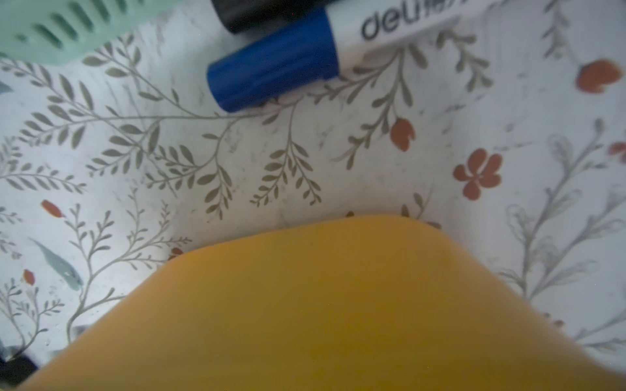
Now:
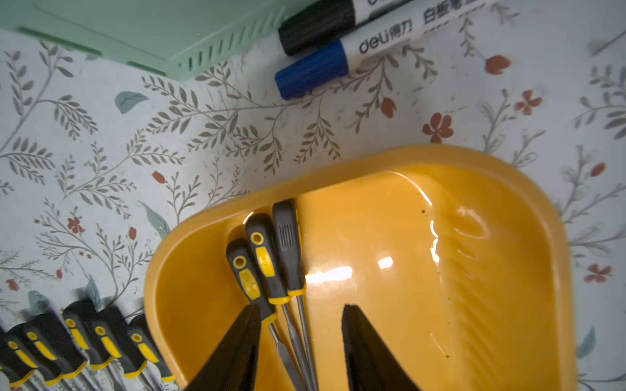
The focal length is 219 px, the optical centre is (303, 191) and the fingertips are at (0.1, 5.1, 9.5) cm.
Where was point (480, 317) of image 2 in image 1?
out of view
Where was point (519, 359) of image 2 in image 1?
out of view
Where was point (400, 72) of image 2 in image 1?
[429, 76]
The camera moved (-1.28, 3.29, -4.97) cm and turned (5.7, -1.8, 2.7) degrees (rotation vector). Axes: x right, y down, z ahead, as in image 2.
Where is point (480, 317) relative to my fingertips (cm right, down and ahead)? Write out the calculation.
Same point in image 1: out of view, so can't triangulate
Depth: about 13.6 cm
Right of the camera: about 11.0 cm
Down from the camera: about 7.3 cm
Offset = (right, down, depth) - fingertips = (11.0, 7.3, 13.6) - (0.1, 5.1, 9.5) = (10.9, 2.2, 4.1) cm
Would the fingertips close on that exact spot? no
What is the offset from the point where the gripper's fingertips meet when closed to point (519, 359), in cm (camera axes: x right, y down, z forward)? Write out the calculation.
Same point in image 1: out of view, so can't triangulate
Depth: about 11.1 cm
Right of the camera: about 11.0 cm
Down from the camera: about 8.0 cm
Offset = (right, down, depth) - fingertips = (11.0, 8.0, 11.1) - (0.1, 5.1, 9.5) = (10.9, 2.9, 1.6) cm
Would the fingertips close on that exact spot? no
